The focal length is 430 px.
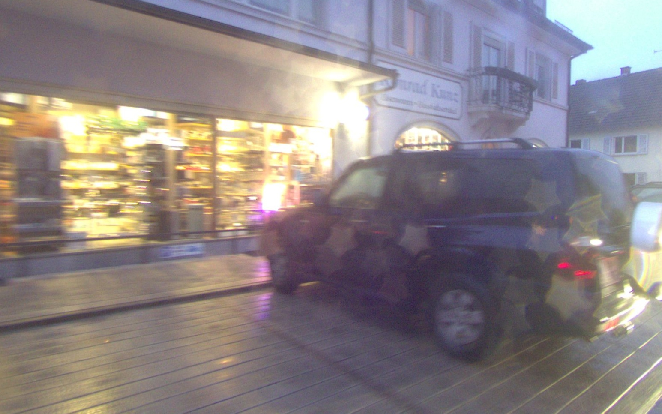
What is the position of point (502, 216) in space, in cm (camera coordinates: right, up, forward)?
(140, -8, 338)

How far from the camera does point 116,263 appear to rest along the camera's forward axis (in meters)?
6.79

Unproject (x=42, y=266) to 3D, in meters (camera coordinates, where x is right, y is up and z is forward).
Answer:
(-4.01, -0.79, 6.23)

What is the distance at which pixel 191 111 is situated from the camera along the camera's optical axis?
7.58 meters

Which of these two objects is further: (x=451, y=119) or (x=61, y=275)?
(x=451, y=119)

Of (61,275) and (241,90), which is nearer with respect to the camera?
(61,275)

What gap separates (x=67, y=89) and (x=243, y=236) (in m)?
3.53

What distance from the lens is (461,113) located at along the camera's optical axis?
41.1 feet

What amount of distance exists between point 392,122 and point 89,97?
261 inches

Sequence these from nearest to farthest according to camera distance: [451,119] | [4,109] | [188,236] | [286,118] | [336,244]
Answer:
[336,244] → [4,109] → [188,236] → [286,118] → [451,119]

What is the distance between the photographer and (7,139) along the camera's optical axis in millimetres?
6087

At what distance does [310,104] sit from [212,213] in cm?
304

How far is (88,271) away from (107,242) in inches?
29.5

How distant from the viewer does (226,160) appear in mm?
9618

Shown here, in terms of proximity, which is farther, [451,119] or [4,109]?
[451,119]

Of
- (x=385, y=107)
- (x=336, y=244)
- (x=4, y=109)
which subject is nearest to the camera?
(x=336, y=244)

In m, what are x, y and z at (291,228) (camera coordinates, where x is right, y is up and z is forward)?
(-0.50, -0.26, 5.50)

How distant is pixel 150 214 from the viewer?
7.82 m

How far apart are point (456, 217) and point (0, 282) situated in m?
5.91

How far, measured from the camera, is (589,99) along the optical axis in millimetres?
32329

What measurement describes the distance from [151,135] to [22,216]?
224 centimetres

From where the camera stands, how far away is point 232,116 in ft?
26.5

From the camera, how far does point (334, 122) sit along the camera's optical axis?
949cm
